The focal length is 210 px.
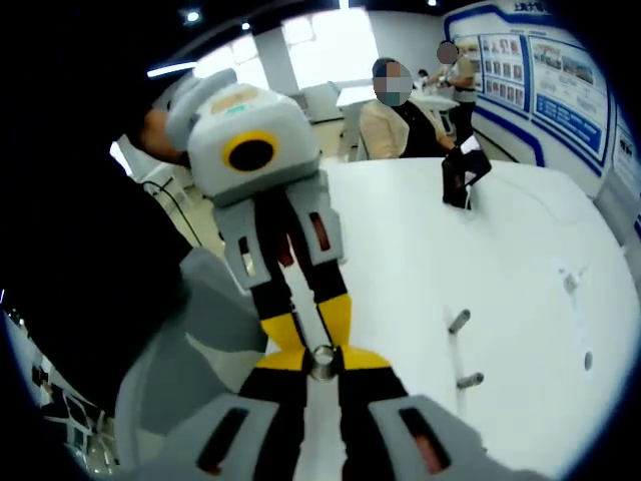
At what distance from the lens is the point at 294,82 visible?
315.9cm

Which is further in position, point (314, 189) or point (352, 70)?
point (352, 70)

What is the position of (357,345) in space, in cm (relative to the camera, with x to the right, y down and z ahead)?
(4.5, 13.2, 26.4)

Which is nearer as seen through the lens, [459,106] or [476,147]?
[476,147]

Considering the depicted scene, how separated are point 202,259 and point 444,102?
204.8cm

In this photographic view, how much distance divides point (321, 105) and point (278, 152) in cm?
444.0

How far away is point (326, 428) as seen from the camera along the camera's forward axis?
191 millimetres

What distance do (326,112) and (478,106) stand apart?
9.599ft

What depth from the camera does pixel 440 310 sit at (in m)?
0.267

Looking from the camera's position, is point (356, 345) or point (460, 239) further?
point (460, 239)

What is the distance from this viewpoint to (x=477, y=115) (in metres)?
2.252

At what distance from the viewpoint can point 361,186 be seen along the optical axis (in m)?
0.523

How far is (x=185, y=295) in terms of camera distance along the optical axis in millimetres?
239

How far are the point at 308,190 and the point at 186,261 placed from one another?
221mm

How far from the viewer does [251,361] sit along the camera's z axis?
28.3 centimetres

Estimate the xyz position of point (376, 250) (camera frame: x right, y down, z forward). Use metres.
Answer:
(0.094, 0.003, 0.373)

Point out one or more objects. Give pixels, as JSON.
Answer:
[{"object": "table", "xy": [521, 252]}, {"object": "spring", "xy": [321, 359]}]

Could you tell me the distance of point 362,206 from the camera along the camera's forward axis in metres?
0.465
